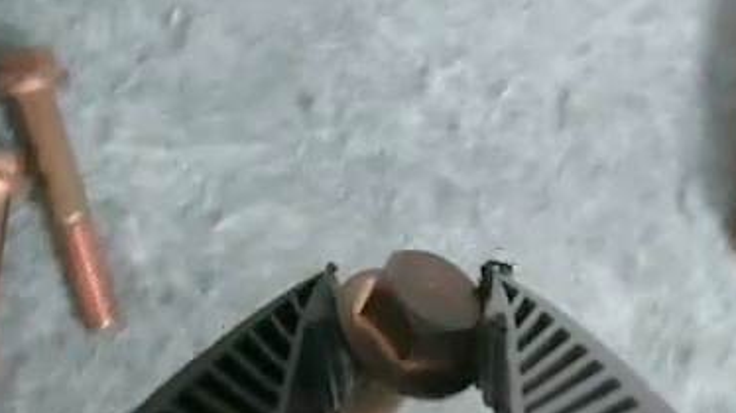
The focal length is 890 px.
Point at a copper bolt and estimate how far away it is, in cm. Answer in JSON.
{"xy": [26, 71], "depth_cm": 22.9}
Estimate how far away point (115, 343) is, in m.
0.234
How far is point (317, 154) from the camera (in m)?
0.275
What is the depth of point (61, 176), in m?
0.231
